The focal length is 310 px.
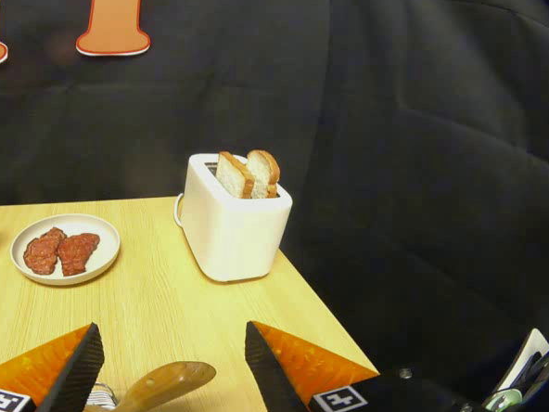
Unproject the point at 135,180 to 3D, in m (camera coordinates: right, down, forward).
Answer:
(-0.338, -0.072, 0.671)

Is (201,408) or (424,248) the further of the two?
(424,248)

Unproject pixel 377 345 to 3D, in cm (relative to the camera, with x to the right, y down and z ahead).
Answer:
(32.4, 42.3, 71.8)

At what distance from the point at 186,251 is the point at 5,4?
0.736 m

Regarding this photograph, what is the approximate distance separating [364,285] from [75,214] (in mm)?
727

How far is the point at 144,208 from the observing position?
62.4 cm

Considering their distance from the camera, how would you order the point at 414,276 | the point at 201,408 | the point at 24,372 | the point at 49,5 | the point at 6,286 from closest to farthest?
the point at 24,372, the point at 201,408, the point at 6,286, the point at 49,5, the point at 414,276

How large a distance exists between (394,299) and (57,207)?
0.864 meters

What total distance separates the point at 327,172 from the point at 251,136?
0.772ft

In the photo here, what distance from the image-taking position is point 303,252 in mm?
917

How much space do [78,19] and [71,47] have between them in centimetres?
8.0

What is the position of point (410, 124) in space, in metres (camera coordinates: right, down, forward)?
(0.329, -0.197, 0.616)

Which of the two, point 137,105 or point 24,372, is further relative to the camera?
point 137,105

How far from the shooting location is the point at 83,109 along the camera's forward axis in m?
0.523

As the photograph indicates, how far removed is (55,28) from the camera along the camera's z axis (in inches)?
15.40

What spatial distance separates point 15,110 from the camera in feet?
1.419

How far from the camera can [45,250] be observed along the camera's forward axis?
395 mm

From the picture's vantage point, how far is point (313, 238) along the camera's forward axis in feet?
2.891

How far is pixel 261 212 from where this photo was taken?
1.362 feet

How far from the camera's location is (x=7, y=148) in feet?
1.508

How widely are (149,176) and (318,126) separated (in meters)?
0.494

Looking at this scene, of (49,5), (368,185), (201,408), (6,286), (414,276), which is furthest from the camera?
(368,185)
